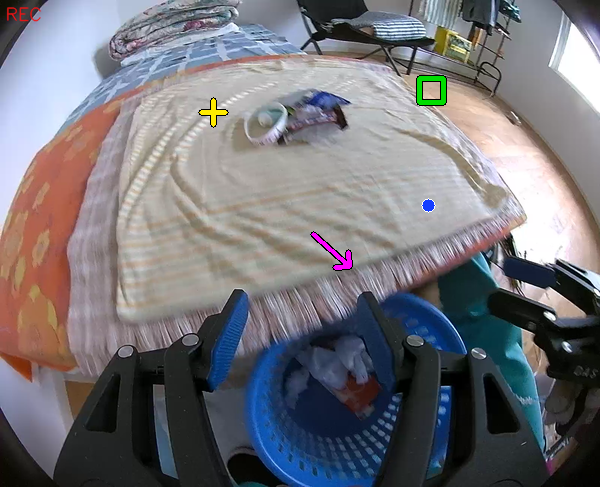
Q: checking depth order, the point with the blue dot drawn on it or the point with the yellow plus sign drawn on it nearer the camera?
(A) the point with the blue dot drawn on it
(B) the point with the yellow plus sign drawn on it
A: (A) the point with the blue dot drawn on it
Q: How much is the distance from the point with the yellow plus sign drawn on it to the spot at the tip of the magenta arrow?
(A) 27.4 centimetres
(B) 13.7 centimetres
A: (A) 27.4 centimetres
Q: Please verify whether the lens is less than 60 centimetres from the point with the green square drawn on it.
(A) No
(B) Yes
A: (A) No
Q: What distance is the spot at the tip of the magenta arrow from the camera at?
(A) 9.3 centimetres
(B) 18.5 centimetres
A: (B) 18.5 centimetres
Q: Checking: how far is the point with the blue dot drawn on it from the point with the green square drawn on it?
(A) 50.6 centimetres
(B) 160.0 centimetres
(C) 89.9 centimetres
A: (B) 160.0 centimetres
